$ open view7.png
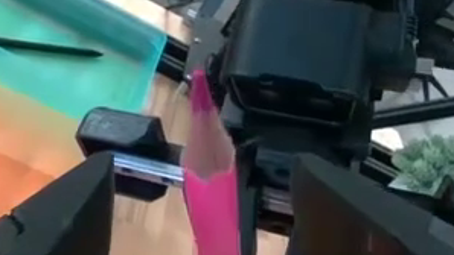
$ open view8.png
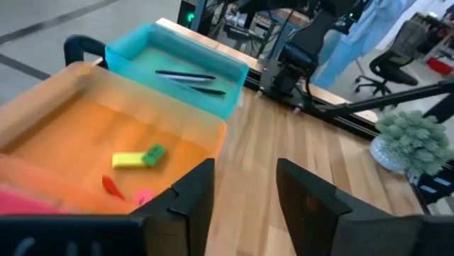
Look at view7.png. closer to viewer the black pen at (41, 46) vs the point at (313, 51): The point at (313, 51)
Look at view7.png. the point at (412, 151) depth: 65.7 cm
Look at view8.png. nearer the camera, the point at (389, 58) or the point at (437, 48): The point at (389, 58)
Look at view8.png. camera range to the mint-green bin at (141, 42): 51.5 cm
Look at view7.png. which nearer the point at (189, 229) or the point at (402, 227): The point at (402, 227)
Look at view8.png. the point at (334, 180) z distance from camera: 46.4 cm
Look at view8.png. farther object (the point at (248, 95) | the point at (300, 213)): The point at (248, 95)
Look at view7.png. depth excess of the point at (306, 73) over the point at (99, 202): 10.4 cm
